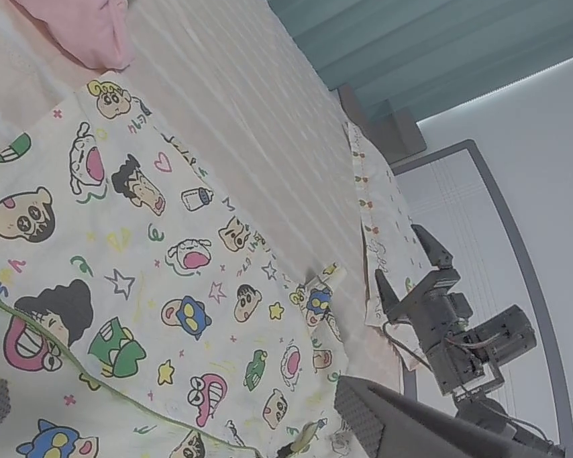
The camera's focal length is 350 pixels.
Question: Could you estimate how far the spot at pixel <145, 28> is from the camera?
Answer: 39 centimeters

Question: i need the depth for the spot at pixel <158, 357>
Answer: 26 centimeters

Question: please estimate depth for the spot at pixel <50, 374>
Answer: 17 centimeters

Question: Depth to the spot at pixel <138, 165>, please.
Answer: 30 centimeters

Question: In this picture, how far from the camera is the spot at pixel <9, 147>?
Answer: 18 centimeters

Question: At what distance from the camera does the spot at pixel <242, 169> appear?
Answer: 49 centimeters

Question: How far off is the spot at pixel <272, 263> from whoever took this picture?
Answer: 46 centimeters

